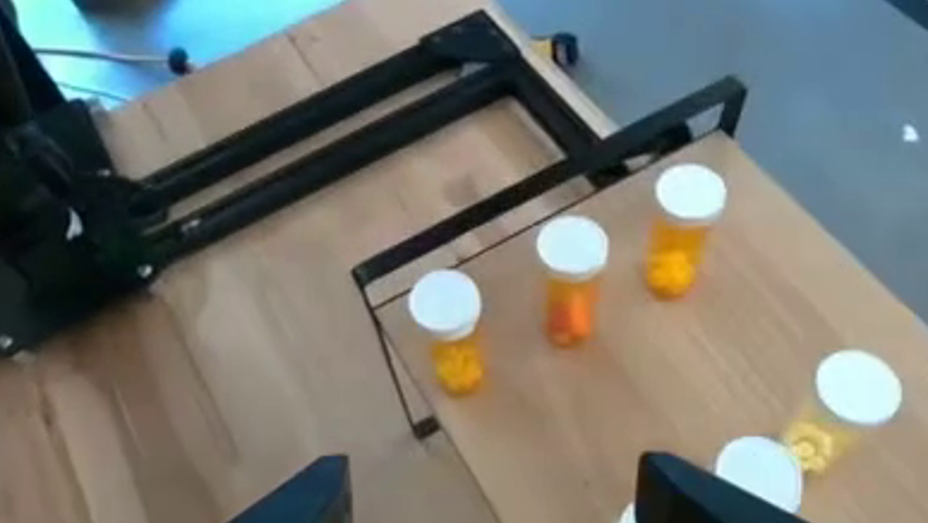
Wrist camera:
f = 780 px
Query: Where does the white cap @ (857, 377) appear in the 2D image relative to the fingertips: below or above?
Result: In the 2D image, the white cap @ (857, 377) is above the fingertips.
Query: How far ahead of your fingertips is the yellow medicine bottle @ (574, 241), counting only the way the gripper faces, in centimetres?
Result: Approx. 19.5 centimetres.
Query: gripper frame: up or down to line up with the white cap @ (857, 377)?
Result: You'd move down.
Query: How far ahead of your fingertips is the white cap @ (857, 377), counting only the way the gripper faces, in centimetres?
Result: Approx. 13.9 centimetres.
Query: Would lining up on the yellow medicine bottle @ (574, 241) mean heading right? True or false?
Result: True.
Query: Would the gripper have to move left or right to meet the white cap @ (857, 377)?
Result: Right for the white cap @ (857, 377).
